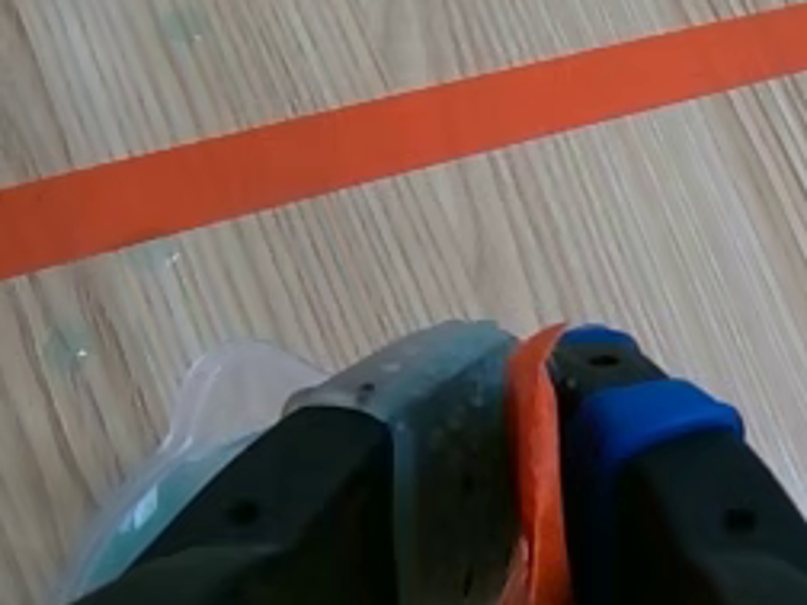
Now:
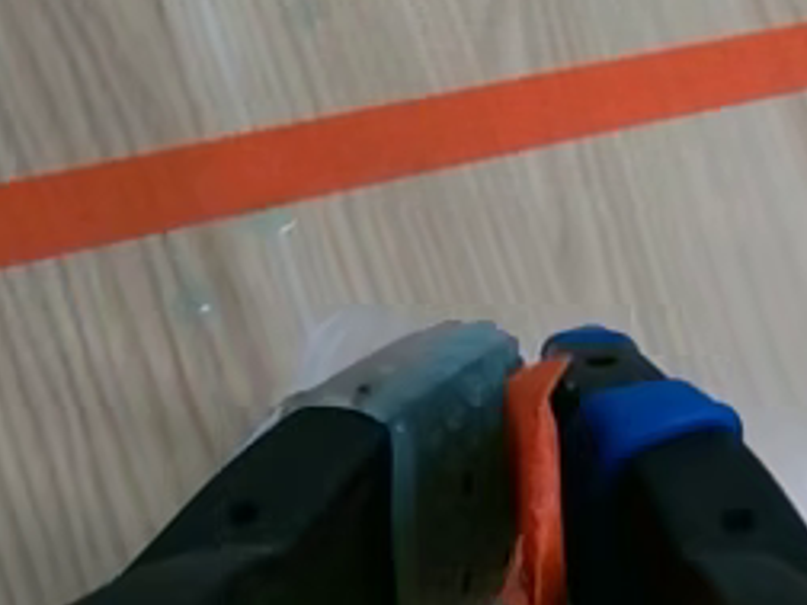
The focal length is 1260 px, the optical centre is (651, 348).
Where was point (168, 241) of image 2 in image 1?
[36, 282]
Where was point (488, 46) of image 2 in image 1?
[387, 57]
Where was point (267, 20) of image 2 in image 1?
[141, 38]
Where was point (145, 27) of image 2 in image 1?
[4, 49]
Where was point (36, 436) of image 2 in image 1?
out of view
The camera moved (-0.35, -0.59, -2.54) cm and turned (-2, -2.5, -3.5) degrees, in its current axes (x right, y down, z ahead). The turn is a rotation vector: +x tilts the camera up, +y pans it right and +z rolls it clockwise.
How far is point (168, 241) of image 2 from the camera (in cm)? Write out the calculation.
In image 1: (36, 282)
Lens distortion: small
Without the rotation = (36, 282) rotated by (2, 2.5, 3.5) degrees = (107, 204)
Disparity in x = 107 - 168 = -61 px
Pixels from centre = 107 - 651 = -544 px
Depth = (focal length * move right - pixels from centre * move ahead) / disparity = (1260 * (-0.35) - (-544) * (-2.54)) / (-61) = (-441 - 1381.76) / (-61) = -1822.76 / (-61) = 29.9 cm
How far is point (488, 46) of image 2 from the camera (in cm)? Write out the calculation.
In image 1: (387, 57)
Lens distortion: small
Without the rotation = (387, 57) rotated by (2, 2.5, 3.5) degrees = (461, -1)
Disparity in y = -1 - 46 = -47 px
Pixels from centre = -1 - 348 = -349 px
Depth = (focal length * move down - pixels from centre * move ahead) / disparity = (1260 * (-0.59) - (-349) * (-2.54)) / (-47) = (-743.4 - 886.46) / (-47) = -1629.86 / (-47) = 34.7 cm
